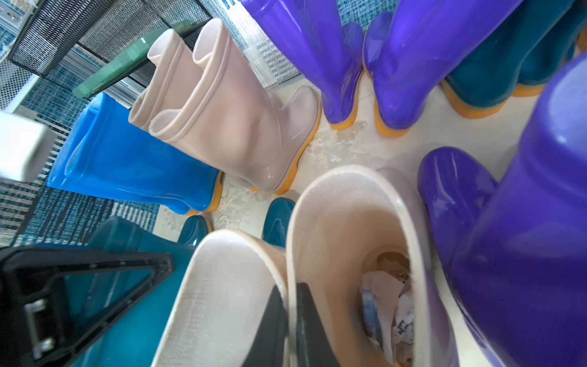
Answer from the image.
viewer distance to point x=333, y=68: 321 mm
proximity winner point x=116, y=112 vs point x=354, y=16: Point x=116, y=112
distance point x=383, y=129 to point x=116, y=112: 459 mm
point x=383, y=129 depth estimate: 363 mm
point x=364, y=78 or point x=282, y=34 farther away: Point x=364, y=78
